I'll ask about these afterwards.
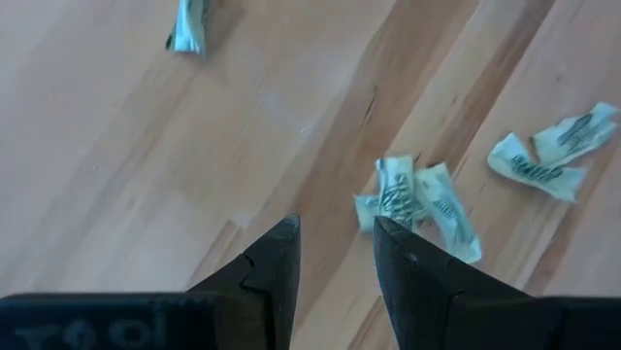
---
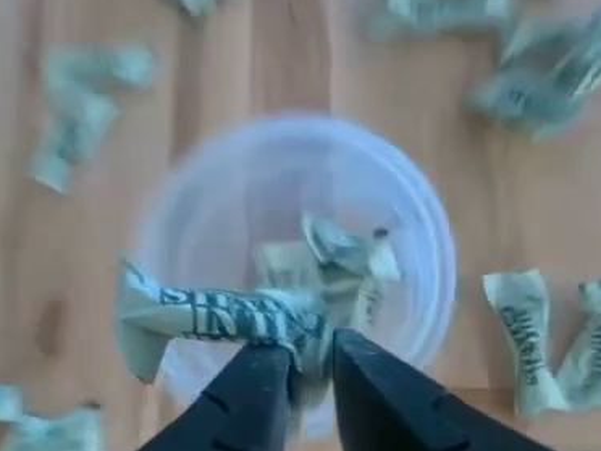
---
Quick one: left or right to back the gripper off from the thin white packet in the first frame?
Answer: left
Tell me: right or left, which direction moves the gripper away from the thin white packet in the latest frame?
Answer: left
